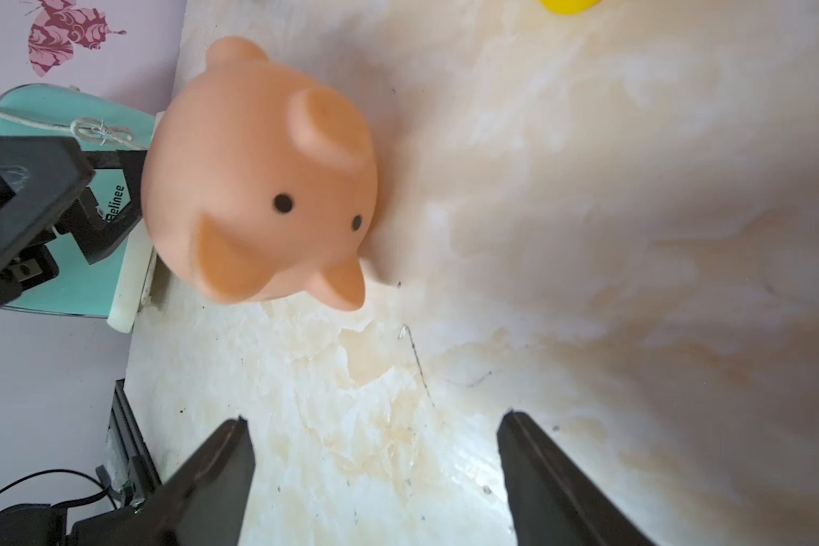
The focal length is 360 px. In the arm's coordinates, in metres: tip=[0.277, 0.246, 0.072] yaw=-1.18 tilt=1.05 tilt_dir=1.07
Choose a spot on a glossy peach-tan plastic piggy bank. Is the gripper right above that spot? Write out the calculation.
Glossy peach-tan plastic piggy bank: at (261, 168)
Where the gripper would land: (499, 410)
Error right in the image ≈ -0.043 m
Error up in the image ≈ 0.080 m
Image right, in the arm's axes = (cos(yaw), sin(yaw)) = (cos(-1.18), sin(-1.18)) = (0.381, -0.925)
Image up, in the arm's axes = (-sin(yaw), cos(yaw)) = (0.925, 0.381)
Move = error right × image right + error up × image up = -0.043 × (0.381, -0.925) + 0.080 × (0.925, 0.381) = (0.058, 0.070) m
New position = tip + move = (0.277, 0.246) + (0.058, 0.070) = (0.335, 0.316) m
Distance to move = √(0.058² + 0.070²) = 0.091 m
Lined up (within 0.02 m)? 0.091 ≥ 0.02, so no
